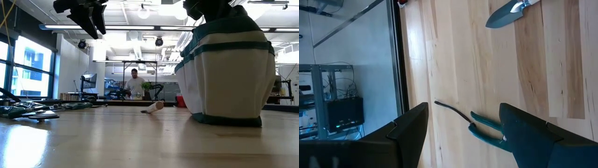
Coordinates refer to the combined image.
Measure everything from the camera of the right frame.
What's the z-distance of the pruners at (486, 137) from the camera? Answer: about 0.31 metres
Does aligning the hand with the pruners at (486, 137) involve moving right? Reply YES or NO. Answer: YES
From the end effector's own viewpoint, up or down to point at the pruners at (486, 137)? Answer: down
